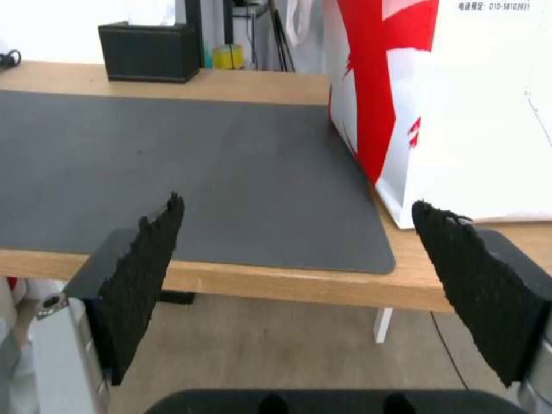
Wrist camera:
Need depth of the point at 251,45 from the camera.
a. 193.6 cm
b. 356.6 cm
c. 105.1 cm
a. 193.6 cm
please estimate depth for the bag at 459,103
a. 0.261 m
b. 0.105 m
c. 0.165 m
a. 0.261 m
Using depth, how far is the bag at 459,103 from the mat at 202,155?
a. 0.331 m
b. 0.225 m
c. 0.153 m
a. 0.331 m
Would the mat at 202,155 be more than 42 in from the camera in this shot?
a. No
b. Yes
a. No
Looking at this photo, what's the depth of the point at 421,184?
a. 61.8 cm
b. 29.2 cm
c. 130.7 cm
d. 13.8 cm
b. 29.2 cm
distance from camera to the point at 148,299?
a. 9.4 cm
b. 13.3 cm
a. 9.4 cm
